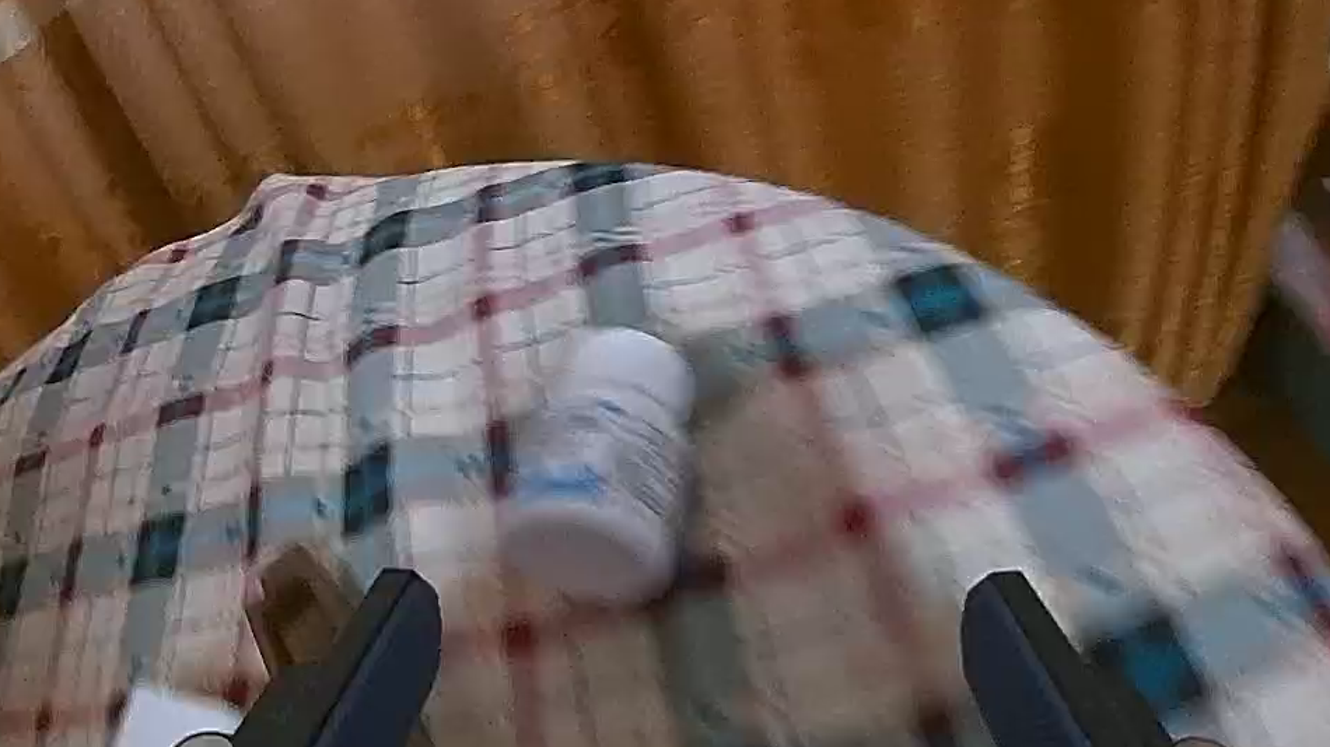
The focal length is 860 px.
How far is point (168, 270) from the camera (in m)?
0.32
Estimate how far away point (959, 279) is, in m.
0.22
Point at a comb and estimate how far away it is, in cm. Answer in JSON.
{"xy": [297, 607], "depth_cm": 18.2}
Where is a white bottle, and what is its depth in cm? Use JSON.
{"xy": [606, 484], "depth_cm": 16.6}
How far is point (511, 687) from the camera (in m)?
0.17
